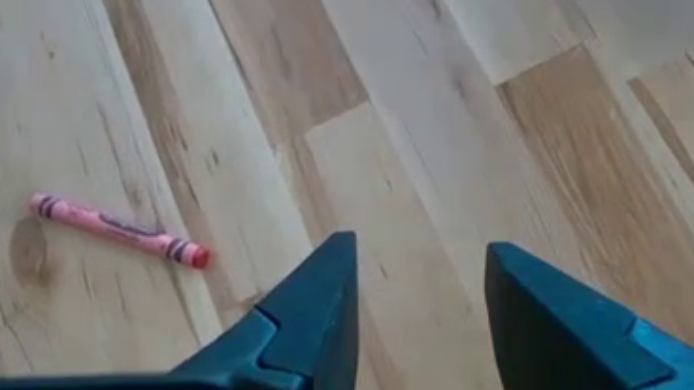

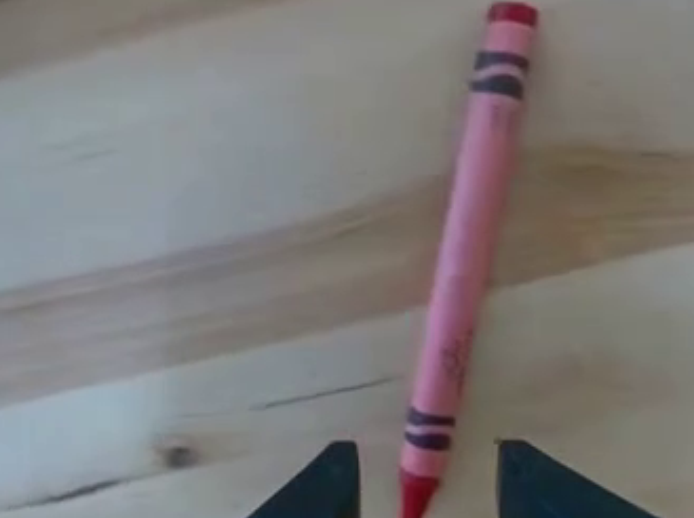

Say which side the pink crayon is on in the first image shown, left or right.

left

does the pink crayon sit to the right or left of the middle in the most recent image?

right

